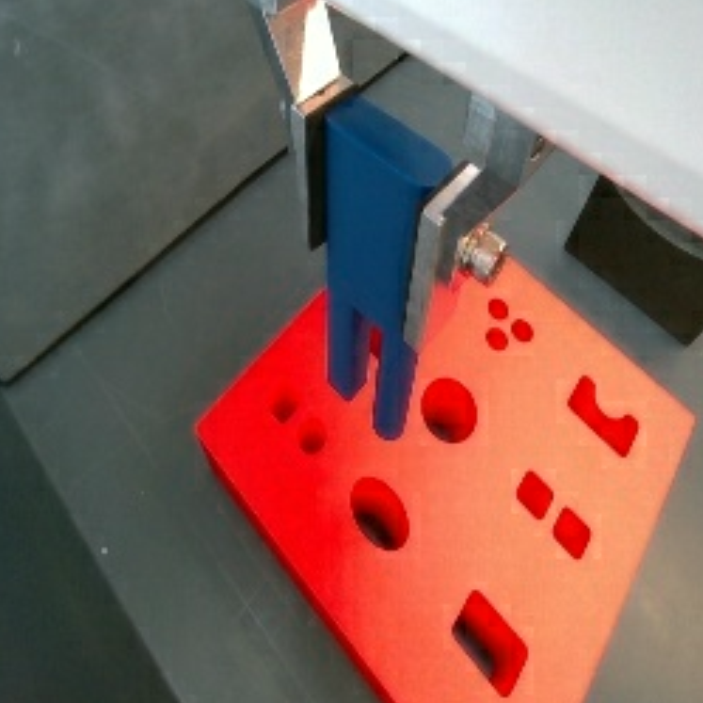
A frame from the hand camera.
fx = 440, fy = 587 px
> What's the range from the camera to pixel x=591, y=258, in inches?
15.7 inches
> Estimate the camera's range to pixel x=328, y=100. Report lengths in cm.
12.7 centimetres
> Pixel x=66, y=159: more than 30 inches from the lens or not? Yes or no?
no
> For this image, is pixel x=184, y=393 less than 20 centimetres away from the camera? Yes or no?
no
